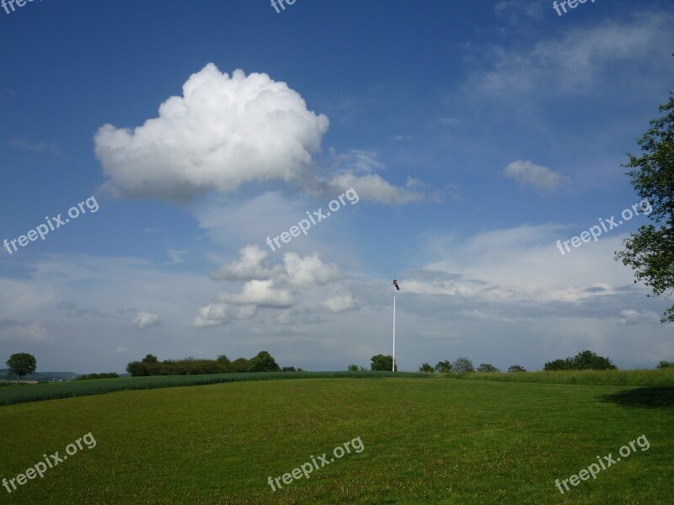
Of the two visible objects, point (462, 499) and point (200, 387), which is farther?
point (200, 387)

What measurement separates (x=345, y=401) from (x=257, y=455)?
2310cm

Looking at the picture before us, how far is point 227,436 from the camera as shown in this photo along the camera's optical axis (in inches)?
1097

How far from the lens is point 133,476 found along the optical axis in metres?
20.0

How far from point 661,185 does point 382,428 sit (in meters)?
23.7

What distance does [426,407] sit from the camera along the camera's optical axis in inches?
1484

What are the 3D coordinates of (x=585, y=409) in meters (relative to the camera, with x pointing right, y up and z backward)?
(16.38, -10.37, -32.44)

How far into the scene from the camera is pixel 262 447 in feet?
80.6

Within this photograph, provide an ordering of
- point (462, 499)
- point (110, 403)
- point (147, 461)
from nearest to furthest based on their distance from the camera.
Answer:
point (462, 499) → point (147, 461) → point (110, 403)

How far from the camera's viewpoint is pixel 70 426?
34.6 metres

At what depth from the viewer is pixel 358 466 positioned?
20.2 meters

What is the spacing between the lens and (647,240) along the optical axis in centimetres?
3269

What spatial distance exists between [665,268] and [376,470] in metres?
23.0

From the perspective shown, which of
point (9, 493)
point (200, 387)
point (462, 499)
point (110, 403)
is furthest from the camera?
point (200, 387)

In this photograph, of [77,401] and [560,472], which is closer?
[560,472]

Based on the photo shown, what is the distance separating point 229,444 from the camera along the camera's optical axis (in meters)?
25.5

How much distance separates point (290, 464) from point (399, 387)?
148 feet

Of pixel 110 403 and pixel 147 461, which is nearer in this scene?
pixel 147 461

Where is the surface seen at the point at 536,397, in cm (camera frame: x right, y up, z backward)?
(1755, -1280, -4328)

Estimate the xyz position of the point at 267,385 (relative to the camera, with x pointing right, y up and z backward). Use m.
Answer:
(-10.76, -20.67, -76.06)

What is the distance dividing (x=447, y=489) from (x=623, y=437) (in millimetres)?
11415

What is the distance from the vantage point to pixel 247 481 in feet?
61.9

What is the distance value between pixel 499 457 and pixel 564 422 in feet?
29.5
